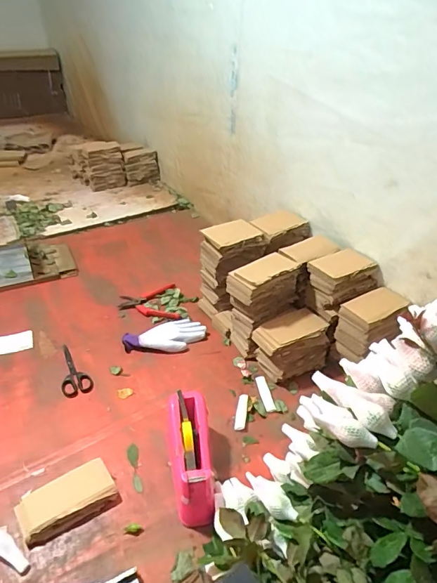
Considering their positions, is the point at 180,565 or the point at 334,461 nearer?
the point at 334,461

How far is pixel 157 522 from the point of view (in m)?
0.708

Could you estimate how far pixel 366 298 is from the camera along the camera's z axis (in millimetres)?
980

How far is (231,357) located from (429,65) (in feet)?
2.377

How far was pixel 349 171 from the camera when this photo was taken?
101.7 cm

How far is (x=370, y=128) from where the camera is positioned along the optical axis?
925 mm

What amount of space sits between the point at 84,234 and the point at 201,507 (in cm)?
105.2

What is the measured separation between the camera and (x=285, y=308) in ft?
3.386

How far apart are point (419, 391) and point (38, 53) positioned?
1975mm

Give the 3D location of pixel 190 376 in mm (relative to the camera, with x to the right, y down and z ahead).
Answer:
(-65, 192, 971)

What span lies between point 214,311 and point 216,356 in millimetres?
157

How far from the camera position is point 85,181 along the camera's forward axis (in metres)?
1.723

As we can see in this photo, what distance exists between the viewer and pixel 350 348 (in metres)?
0.987

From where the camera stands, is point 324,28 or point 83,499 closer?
point 83,499

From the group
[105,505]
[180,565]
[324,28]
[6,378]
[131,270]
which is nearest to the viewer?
[180,565]

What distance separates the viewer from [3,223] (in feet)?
4.930

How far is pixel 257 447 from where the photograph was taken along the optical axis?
0.854m

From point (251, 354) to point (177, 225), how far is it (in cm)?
70.9

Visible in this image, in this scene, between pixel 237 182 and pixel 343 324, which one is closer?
pixel 343 324

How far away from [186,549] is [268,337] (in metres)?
0.436

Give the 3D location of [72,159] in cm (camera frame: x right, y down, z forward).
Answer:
(-60.1, -54.3, 175.9)

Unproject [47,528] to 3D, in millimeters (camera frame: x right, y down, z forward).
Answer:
(-274, 379, 683)

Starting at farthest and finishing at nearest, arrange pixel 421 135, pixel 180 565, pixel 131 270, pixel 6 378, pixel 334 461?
pixel 131 270
pixel 6 378
pixel 421 135
pixel 180 565
pixel 334 461
